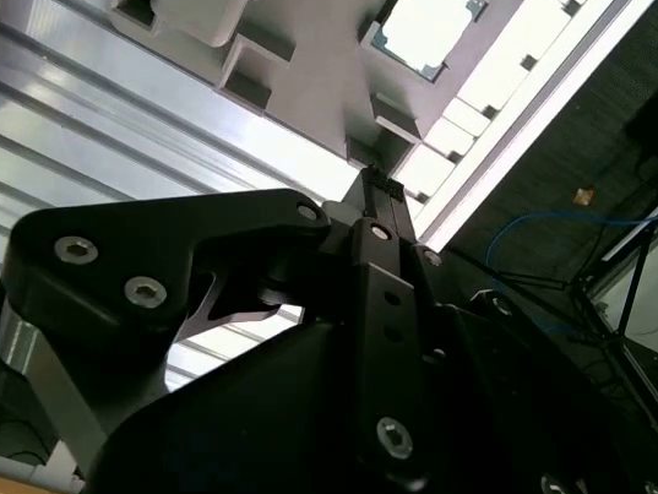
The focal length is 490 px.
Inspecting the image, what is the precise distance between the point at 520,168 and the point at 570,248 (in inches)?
12.15

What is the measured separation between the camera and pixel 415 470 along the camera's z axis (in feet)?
0.211

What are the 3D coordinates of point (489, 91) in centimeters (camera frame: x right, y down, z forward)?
(11.0, -10.6, 32.6)

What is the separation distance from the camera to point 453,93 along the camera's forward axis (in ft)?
1.052

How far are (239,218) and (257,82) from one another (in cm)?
24.2

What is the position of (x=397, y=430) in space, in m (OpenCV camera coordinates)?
(0.010, 0.026, 0.068)

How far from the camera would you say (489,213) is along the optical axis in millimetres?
1311

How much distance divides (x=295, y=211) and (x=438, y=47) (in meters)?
0.223

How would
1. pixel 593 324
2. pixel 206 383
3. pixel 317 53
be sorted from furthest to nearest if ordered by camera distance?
pixel 593 324, pixel 317 53, pixel 206 383

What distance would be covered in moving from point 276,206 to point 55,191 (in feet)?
1.096

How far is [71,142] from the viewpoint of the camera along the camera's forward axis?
353 millimetres

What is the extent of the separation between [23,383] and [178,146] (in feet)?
0.958

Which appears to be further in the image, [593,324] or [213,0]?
[593,324]

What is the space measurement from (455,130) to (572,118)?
38.57 inches

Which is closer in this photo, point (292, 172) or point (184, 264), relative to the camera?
point (184, 264)

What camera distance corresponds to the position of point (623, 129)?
116.3 centimetres

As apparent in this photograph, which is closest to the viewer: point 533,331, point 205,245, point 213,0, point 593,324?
point 205,245

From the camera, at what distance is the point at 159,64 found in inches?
12.55

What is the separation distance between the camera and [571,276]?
1.412 metres

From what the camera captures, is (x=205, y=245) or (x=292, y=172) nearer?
(x=205, y=245)

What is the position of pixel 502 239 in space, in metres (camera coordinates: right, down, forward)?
(0.489, -0.021, 1.356)

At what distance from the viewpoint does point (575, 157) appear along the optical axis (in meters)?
1.210

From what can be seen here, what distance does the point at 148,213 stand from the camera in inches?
3.58
